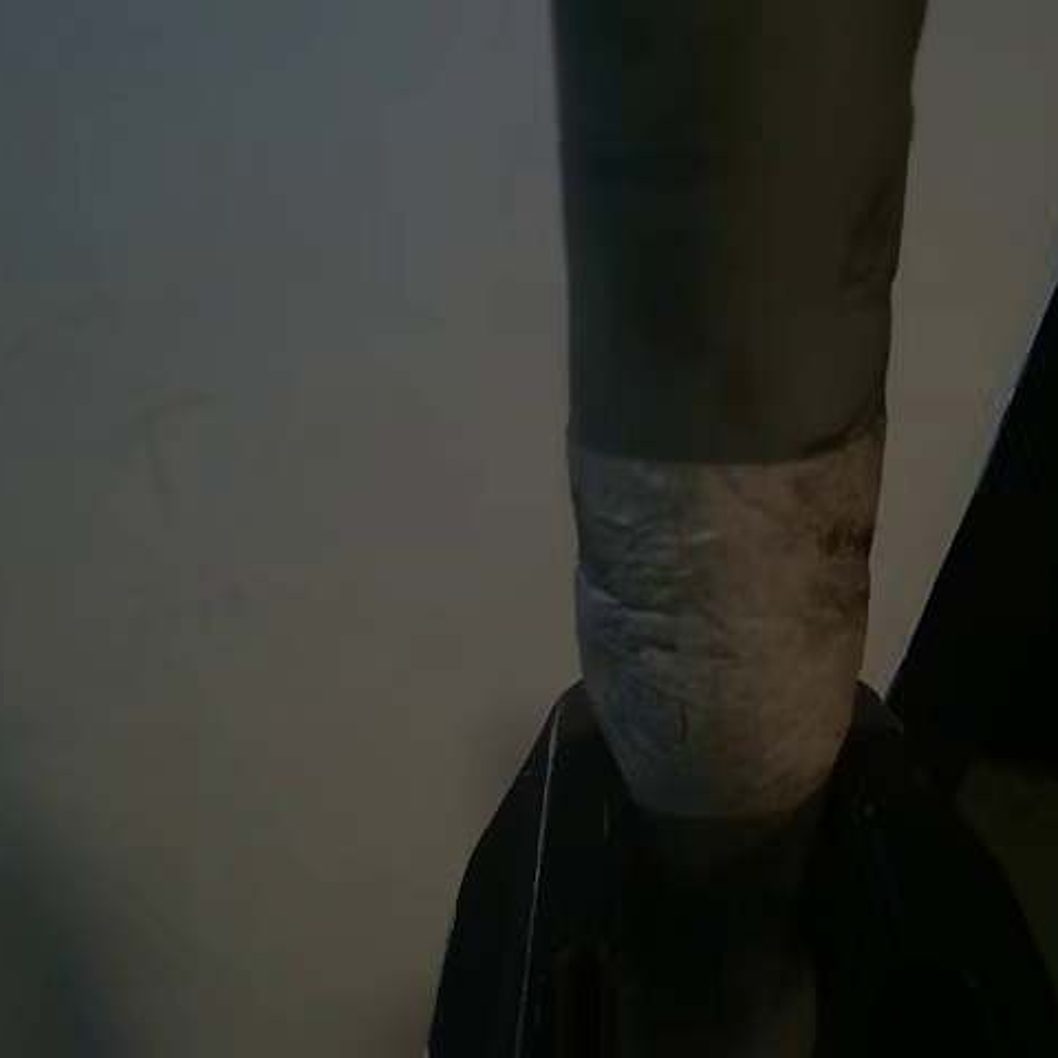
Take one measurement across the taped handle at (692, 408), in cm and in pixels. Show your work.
Actual size ≈ 2.1 cm
Opposite edges: (571, 408), (882, 408)
Apparent size = 882 - 571 = 311 px
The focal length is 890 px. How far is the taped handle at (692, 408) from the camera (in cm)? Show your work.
Depth = focal length * actual size / apparent size = 890 * 2.1 / 311 = 6.0 cm
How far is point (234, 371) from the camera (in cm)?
31.3
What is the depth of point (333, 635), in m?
0.35
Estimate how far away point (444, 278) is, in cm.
28.4
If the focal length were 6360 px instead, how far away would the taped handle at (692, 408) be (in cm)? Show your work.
Depth = focal length * actual size / apparent size = 6360 * 2.1 / 311 = 42.9 cm
